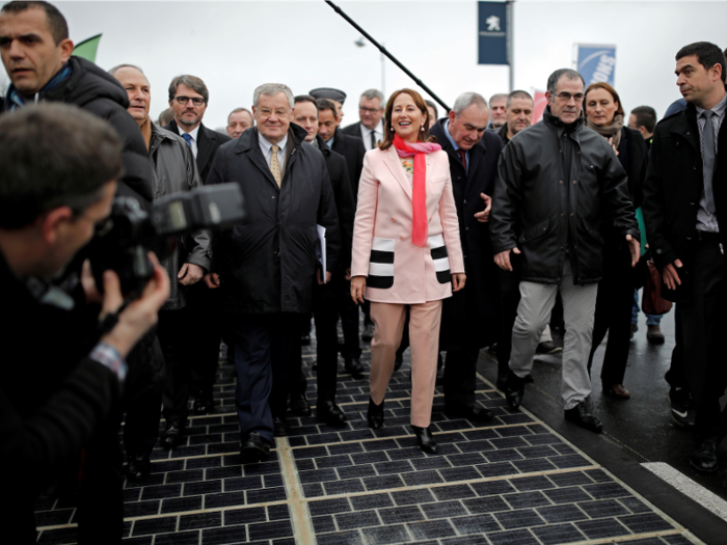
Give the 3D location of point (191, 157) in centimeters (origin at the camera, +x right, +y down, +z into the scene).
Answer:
(-119, -80, 459)

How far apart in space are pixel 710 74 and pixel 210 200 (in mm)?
4010

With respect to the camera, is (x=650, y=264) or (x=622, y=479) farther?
(x=650, y=264)

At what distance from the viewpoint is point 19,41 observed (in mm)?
2457

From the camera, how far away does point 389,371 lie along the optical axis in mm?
4672

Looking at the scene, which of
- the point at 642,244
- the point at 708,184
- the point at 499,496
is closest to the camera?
the point at 499,496

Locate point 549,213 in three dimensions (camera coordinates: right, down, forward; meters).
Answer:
(1.38, -0.44, 4.92)

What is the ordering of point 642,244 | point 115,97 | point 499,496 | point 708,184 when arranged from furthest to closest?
point 642,244
point 708,184
point 499,496
point 115,97

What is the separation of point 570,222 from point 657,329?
3.40 m

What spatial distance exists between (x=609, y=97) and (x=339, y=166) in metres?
2.38

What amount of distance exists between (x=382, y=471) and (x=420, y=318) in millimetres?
1075

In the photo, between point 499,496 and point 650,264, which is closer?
point 499,496

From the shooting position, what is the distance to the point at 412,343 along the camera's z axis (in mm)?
4539

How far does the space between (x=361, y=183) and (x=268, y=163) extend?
0.66 meters

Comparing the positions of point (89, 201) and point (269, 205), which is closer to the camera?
point (89, 201)

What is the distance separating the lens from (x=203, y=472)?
402cm

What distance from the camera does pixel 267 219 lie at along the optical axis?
446 cm

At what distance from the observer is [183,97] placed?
5.53 meters

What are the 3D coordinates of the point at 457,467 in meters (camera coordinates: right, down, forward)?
(0.57, 1.19, 4.05)

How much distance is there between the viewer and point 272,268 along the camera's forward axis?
4.48 m

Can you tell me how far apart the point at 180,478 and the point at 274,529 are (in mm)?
946

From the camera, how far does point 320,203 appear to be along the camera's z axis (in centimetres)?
489

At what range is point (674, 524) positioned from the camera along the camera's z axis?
10.8 ft
